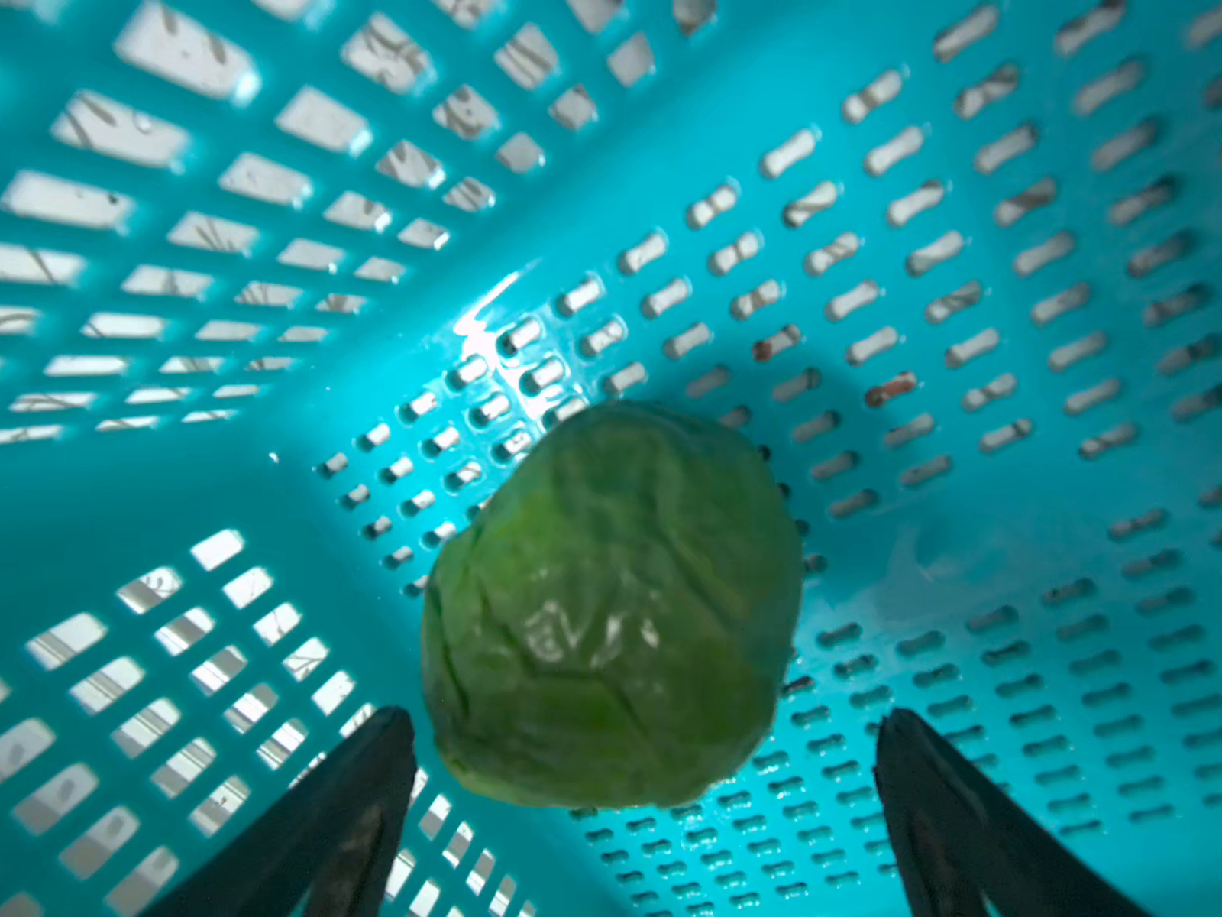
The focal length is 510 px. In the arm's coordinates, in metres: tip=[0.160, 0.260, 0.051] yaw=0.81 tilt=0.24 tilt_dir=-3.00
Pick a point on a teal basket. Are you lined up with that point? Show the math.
Teal basket: at (991, 246)
Spot straight below the gripper: (642, 738)
Error right in the picture ≈ 0.056 m
Error up in the picture ≈ 0.081 m
Picture right, in the arm's axes = (cos(yaw), sin(yaw)) = (cos(0.81), sin(0.81)) = (0.689, 0.724)
Picture up, in the arm's axes = (-sin(yaw), cos(yaw)) = (-0.724, 0.689)
Move = error right * picture right + error up * picture up = 0.056 * (0.689, 0.724) + 0.081 * (-0.724, 0.689) = (-0.020, 0.096) m
Goal = tip + move = (0.160, 0.260) + (-0.020, 0.096) = (0.140, 0.356) m
Distance to move = sqrt((-0.020)^2 + 0.096^2) = 0.098 m
Lined up (within 0.02 m)? 0.098 >= 0.02, so no
